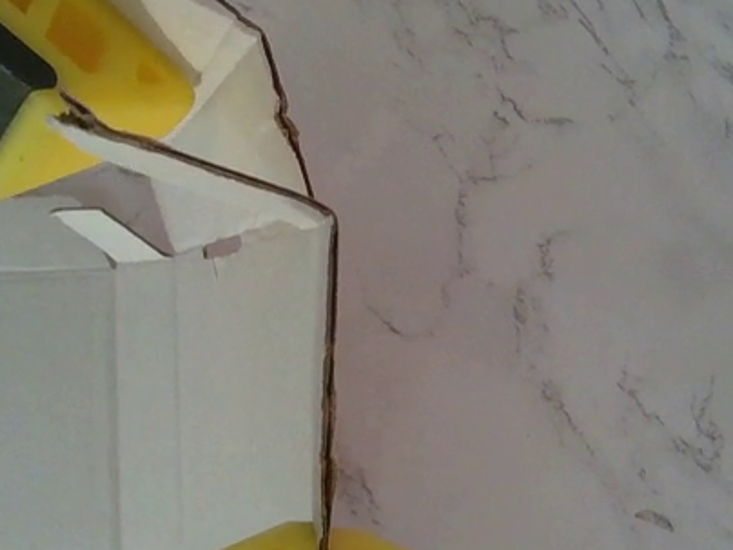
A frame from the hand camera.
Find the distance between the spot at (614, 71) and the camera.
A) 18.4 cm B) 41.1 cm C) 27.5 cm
C
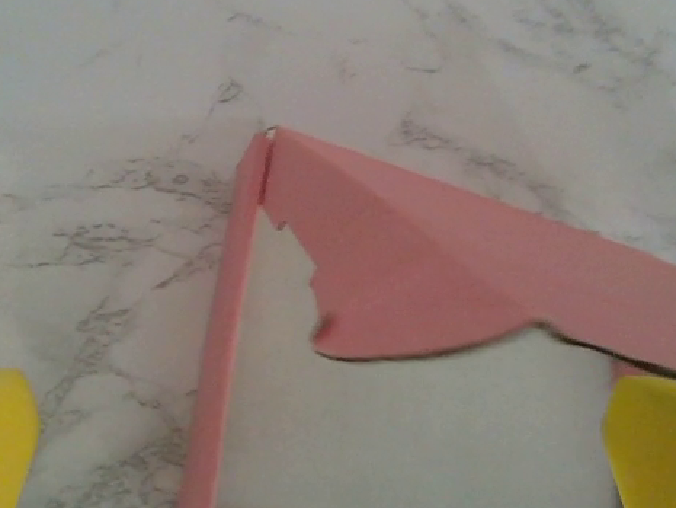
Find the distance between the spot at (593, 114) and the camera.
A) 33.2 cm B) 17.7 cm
A
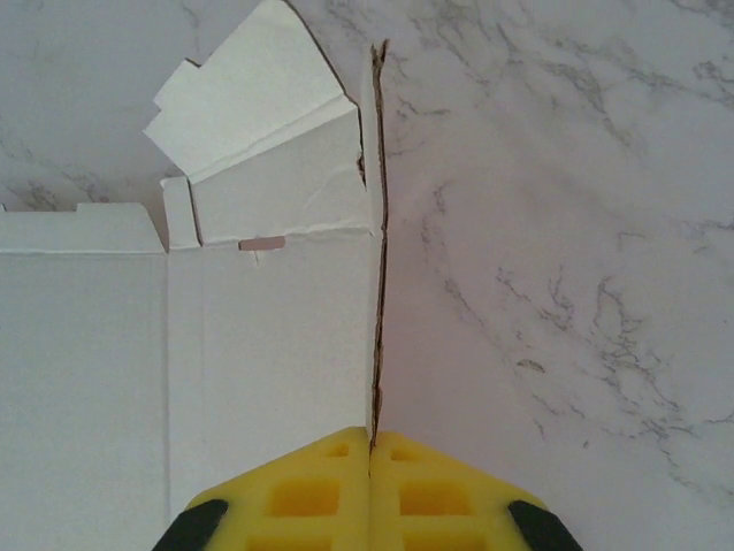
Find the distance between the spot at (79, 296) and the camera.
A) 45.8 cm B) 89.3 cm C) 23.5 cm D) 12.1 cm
C
